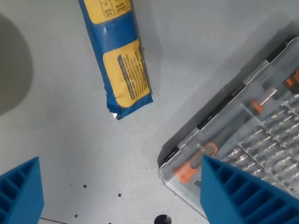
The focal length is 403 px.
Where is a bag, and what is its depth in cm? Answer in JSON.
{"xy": [116, 54], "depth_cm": 32.0}
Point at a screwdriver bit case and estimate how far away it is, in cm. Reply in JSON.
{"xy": [261, 125], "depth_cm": 35.9}
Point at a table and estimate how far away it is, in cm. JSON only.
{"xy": [75, 151], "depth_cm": 38.7}
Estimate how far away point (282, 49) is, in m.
0.341
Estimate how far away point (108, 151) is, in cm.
38.7
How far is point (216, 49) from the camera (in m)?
0.348
